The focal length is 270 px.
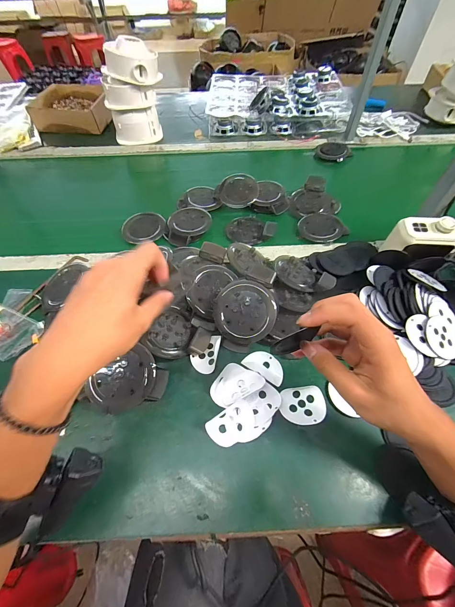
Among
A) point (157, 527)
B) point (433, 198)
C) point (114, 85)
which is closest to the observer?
point (157, 527)

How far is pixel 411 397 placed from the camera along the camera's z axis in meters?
0.235

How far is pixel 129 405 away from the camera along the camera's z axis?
1.137 ft

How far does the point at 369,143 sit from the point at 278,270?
0.620m

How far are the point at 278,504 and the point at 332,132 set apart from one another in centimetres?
91.8

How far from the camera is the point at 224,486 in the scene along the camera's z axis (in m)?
0.308

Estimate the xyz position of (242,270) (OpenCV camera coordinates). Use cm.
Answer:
(2.5, -5.6, 44.9)

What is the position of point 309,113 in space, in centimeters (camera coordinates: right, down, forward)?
(24.2, -55.9, 78.8)

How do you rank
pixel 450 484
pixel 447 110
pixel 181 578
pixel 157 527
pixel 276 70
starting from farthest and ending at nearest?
1. pixel 276 70
2. pixel 447 110
3. pixel 181 578
4. pixel 157 527
5. pixel 450 484

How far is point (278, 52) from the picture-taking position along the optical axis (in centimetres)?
149.0

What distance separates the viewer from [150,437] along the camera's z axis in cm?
33.5

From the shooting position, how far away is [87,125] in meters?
0.796

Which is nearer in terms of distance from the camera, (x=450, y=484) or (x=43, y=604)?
(x=450, y=484)

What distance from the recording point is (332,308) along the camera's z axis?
0.228 meters

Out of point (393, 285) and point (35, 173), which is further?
point (35, 173)

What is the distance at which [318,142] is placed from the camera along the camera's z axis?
77.0cm

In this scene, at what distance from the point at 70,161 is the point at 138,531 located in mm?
974

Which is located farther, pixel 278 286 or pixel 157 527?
pixel 278 286

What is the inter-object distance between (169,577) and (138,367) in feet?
0.905

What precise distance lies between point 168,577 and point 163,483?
0.510ft

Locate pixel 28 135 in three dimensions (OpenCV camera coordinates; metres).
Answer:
(-0.577, -0.488, 0.777)

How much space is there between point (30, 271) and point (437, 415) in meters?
0.642

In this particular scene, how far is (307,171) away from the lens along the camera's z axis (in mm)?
868
